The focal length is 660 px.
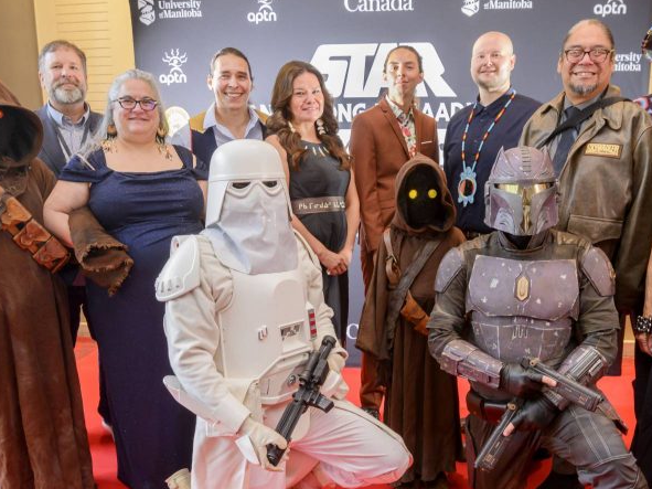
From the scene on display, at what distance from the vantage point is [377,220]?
360 centimetres

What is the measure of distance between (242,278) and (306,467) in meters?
0.93

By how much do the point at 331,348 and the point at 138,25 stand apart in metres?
4.01

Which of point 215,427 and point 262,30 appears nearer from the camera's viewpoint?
point 215,427

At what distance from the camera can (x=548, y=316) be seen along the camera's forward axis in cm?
248

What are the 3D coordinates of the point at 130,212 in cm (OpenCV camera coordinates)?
(-87, -13, 309)

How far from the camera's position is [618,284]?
9.83ft

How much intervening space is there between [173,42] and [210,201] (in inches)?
134

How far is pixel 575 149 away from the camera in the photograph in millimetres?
2973

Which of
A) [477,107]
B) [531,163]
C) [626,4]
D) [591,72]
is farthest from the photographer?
[626,4]

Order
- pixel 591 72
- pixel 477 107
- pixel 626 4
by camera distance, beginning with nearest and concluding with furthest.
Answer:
pixel 591 72, pixel 477 107, pixel 626 4

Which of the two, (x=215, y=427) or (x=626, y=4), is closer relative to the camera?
(x=215, y=427)

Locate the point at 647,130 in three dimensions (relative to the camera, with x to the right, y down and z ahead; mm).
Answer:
(1438, -504, 2886)

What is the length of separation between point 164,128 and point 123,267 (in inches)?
27.1

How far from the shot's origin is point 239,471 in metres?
2.65

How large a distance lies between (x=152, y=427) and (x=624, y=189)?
98.3 inches

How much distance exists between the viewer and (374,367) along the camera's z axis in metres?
3.30

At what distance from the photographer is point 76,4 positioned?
591 cm

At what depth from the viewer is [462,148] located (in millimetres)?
3633

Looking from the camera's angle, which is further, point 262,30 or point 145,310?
point 262,30

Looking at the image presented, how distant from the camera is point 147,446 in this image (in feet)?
10.8

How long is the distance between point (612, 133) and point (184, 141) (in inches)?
83.5

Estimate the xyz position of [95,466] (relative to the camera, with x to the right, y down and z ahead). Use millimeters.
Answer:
(-1269, 1240, 3712)
